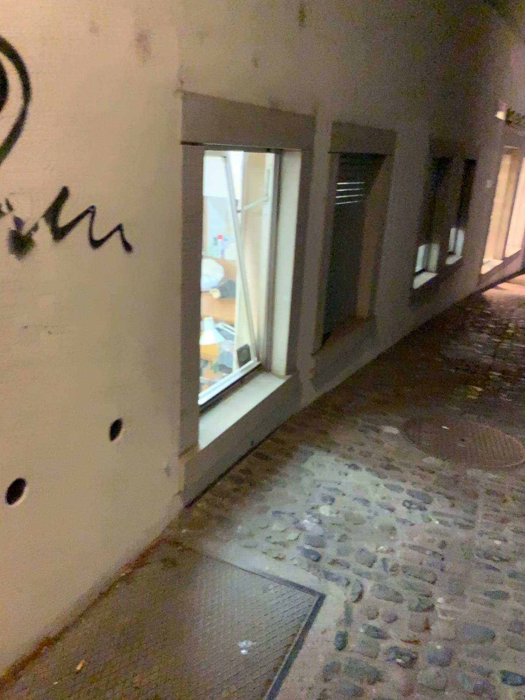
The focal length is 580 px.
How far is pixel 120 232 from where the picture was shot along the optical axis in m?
1.71

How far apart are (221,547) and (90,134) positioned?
148 cm

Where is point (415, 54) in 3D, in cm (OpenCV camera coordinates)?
(115, -214, 435)

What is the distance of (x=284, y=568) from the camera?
207 centimetres

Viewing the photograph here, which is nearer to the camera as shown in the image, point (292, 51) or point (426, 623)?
point (426, 623)

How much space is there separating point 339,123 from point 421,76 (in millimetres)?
1725

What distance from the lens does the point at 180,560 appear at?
80.8 inches

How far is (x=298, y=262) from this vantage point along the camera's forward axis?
10.5ft

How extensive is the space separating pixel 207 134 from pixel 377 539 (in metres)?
1.67

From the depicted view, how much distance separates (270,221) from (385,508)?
4.86ft

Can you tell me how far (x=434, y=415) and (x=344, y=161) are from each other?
5.66ft

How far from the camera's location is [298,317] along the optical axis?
10.9 ft

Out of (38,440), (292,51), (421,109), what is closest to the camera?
(38,440)

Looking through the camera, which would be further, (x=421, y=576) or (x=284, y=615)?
(x=421, y=576)

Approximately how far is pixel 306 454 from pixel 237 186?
1404mm

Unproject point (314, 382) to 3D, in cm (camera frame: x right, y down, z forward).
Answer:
(34, 26, 369)

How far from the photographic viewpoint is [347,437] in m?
3.25

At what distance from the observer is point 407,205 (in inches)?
187

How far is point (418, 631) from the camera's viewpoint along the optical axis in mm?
1844

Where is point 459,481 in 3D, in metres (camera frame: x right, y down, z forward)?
(0.98, 0.69, 2.88)

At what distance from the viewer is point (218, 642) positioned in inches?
66.6

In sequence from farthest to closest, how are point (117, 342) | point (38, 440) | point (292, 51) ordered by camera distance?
1. point (292, 51)
2. point (117, 342)
3. point (38, 440)
